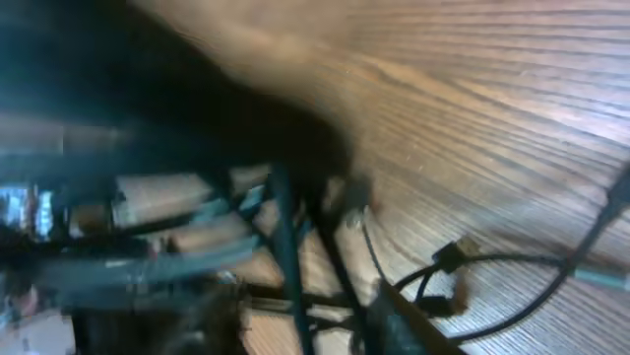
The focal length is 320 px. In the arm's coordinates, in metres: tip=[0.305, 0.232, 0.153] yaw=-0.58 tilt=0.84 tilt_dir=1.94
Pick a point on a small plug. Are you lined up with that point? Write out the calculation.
Small plug: pixel (453, 255)
Spot straight below the gripper: (475, 231)
Offset right in the picture ≈ -0.015 m
Offset up in the picture ≈ -0.019 m
Picture right, in the arm's axes = (cos(yaw), sin(yaw)) = (cos(-0.58), sin(-0.58)) = (0.836, -0.548)
Picture up, in the arm's axes = (-sin(yaw), cos(yaw)) = (0.548, 0.836)
Move = offset right × picture right + offset up × picture up = -0.015 × (0.836, -0.548) + (-0.019) × (0.548, 0.836) = (-0.023, -0.008) m
Goal = tip + move = (0.305, 0.232) + (-0.023, -0.008) = (0.282, 0.224) m
Length of the move = √((-0.023)² + (-0.008)²) = 0.024 m
Lined up (within 0.02 m)? 0.024 ≥ 0.02, so no
